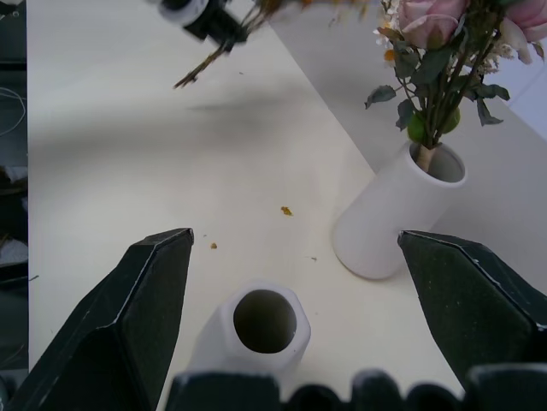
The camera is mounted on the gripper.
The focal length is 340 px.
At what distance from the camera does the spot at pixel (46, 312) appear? approx. 266 millimetres
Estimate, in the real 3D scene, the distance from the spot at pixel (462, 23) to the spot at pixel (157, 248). approx. 221 millimetres
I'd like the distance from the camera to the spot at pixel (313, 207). approx. 398 millimetres
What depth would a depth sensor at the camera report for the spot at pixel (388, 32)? approx. 224 millimetres
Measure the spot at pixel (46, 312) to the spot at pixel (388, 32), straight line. approx. 329 millimetres
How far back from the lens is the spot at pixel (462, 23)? approx. 200 millimetres
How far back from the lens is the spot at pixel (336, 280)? approx. 347 millimetres
